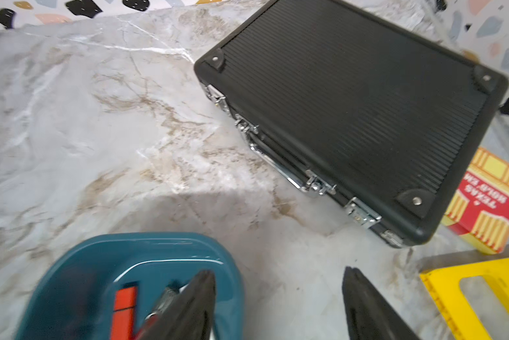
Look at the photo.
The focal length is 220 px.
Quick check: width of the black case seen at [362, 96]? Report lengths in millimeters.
~289 millimeters
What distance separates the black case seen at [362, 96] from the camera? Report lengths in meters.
~0.228 meters
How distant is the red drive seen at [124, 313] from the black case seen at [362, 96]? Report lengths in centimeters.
~30.3 centimeters
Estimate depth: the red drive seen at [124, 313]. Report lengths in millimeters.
~205 millimeters
